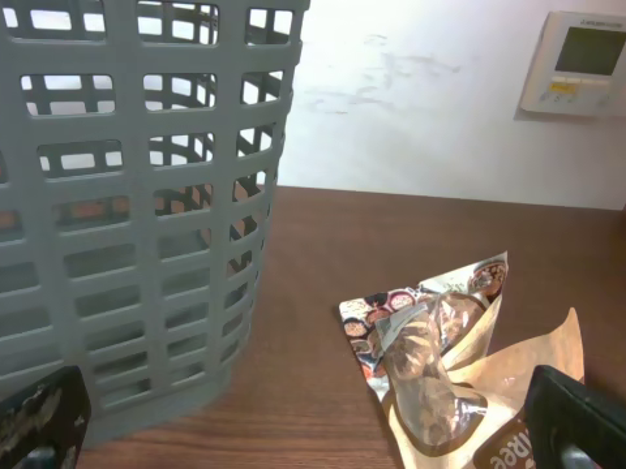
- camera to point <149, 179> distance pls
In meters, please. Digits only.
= 0.153
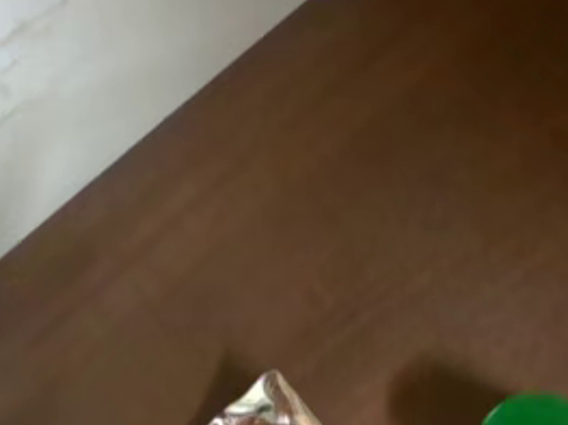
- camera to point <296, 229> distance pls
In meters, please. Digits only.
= 0.597
